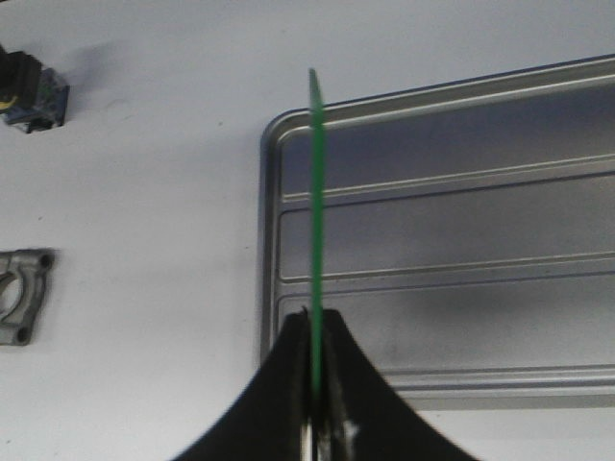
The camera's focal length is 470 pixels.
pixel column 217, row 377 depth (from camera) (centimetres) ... 23.0
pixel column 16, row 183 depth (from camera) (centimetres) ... 31.0
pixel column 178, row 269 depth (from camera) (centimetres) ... 25.7
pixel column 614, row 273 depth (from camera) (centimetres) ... 19.9
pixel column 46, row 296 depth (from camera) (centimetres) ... 27.2
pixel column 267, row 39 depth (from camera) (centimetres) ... 29.7
